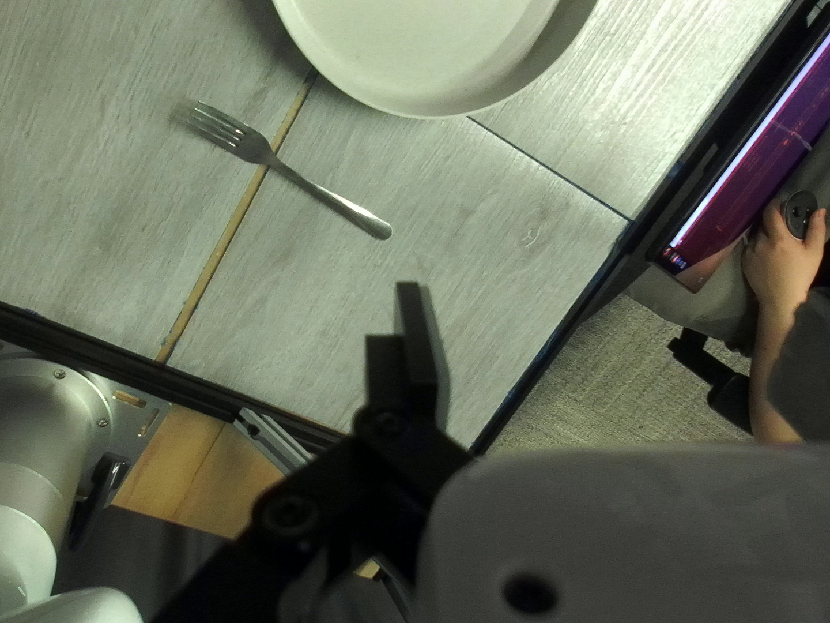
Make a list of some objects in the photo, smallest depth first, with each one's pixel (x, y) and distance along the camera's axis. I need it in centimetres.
- white plate: [411, 58], 45.6 cm
- silver metal fork: [245, 142], 46.0 cm

